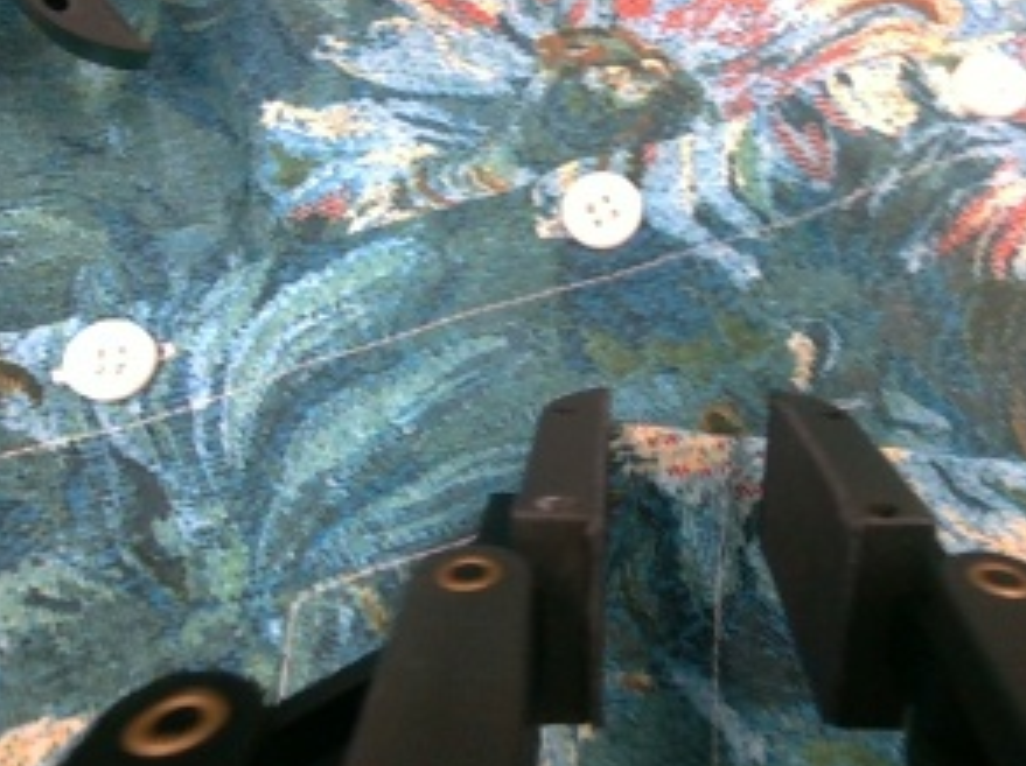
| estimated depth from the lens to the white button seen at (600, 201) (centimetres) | 12.5 |
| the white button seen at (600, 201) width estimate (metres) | 0.013 |
